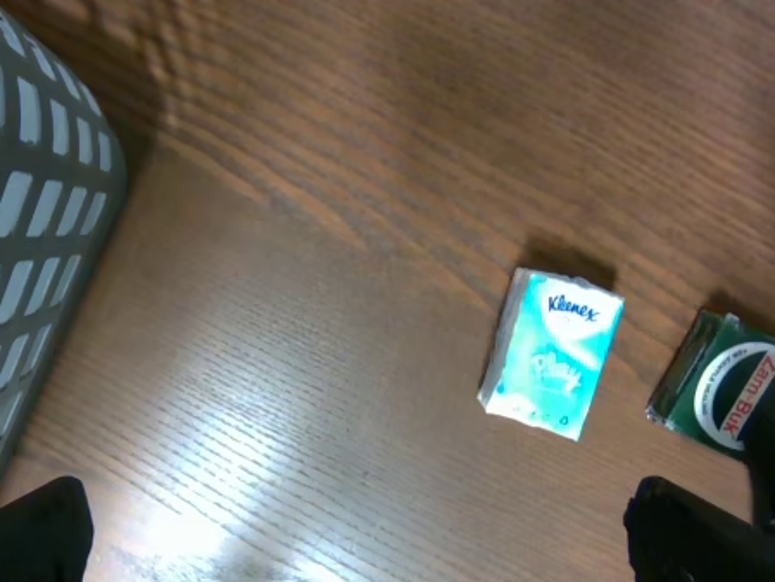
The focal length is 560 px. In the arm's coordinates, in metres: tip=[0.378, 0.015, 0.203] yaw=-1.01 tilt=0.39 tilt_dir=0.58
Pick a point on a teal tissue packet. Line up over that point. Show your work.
Teal tissue packet: pixel (561, 313)
Going straight down, the gripper lands at: (355, 346)
Error right in the image ≈ 0.101 m
Error up in the image ≈ 0.022 m
Image right, in the arm's axes = (cos(yaw), sin(yaw)) = (cos(-1.01), sin(-1.01)) = (0.532, -0.847)
Image up, in the arm's axes = (-sin(yaw), cos(yaw)) = (0.847, 0.532)
Move = error right × image right + error up × image up = 0.101 × (0.532, -0.847) + 0.022 × (0.847, 0.532) = (0.072, -0.074) m
New position = tip + move = (0.378, 0.015) + (0.072, -0.074) = (0.450, -0.059) m
Distance to move = √(0.072² + (-0.074)²) = 0.103 m
Lined up before the move (within 0.02 m)? 0.103 ≥ 0.02, so no
